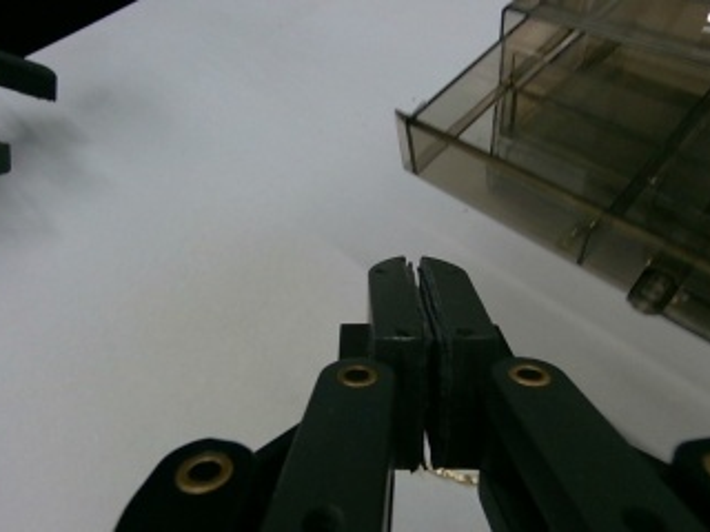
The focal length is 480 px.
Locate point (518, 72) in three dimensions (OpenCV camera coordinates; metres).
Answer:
(0.070, -0.083, 0.204)

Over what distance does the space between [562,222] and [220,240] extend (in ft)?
0.647

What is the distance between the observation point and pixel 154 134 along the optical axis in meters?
0.360

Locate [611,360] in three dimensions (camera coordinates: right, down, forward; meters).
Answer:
(0.111, 0.041, 0.204)

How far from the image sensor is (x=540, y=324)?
8.65 inches

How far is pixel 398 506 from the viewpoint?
7.28 inches

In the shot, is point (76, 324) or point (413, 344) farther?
point (76, 324)

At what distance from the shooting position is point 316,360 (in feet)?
0.749

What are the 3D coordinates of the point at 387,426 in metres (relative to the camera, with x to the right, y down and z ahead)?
(0.004, 0.020, 0.061)

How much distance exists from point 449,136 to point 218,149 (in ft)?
0.711

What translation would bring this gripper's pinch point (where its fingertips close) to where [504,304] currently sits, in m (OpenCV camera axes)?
(0.060, 0.010, 0.116)

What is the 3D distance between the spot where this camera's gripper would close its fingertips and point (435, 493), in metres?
0.110

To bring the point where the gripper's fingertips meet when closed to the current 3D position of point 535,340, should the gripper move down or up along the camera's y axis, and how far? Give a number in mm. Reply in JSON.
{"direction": "down", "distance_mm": 25}

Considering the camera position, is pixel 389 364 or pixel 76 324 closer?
pixel 389 364

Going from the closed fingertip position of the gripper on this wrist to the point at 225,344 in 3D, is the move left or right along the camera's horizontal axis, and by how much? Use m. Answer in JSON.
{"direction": "left", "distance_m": 0.077}

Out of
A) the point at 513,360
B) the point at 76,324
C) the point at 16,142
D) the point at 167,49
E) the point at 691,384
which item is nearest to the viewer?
the point at 513,360

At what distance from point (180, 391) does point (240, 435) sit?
4.0 centimetres

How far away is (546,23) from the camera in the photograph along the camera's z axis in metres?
0.185

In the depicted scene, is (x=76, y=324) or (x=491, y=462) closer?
(x=491, y=462)

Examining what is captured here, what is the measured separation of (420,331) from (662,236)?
0.084 meters

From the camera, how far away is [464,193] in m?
0.178

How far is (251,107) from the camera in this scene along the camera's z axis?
0.358 m

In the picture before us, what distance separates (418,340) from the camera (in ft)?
0.253

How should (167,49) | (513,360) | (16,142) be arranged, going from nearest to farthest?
(513,360) → (16,142) → (167,49)

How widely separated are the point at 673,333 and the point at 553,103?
0.374 feet

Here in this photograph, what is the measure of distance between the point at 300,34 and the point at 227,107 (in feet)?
0.339

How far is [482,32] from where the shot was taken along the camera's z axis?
36.7 centimetres
